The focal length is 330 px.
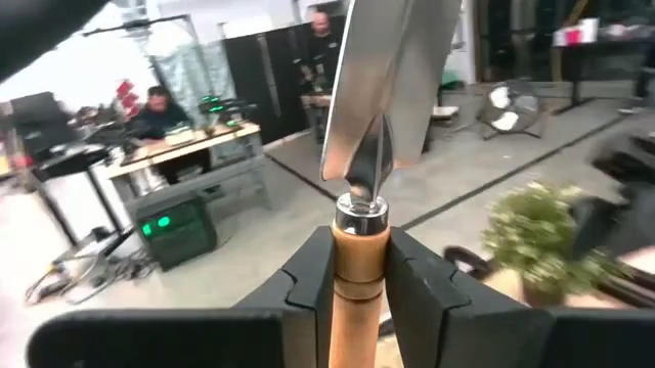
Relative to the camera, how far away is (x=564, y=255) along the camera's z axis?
0.484 meters

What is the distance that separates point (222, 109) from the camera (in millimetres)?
3006

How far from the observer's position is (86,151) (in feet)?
7.046

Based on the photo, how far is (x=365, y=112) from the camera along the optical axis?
89 mm

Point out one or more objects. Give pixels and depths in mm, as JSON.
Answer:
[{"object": "trowel", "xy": [381, 92], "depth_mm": 87}]

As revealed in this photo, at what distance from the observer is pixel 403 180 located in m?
3.544

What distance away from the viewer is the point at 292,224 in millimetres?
3032

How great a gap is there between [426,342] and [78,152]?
2626mm

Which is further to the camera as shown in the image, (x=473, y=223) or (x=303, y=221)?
(x=303, y=221)

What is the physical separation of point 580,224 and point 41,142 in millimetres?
2626

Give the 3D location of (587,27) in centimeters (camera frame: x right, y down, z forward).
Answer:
(302.5, -187.2, 384.2)

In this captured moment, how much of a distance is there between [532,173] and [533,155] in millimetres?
495

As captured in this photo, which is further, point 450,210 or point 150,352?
point 450,210

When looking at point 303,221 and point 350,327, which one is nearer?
point 350,327

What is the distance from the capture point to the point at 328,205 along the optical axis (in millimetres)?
3265

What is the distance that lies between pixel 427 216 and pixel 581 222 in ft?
7.706

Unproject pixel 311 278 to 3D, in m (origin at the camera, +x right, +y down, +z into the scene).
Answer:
(-0.004, 0.019, 0.070)

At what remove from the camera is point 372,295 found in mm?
97
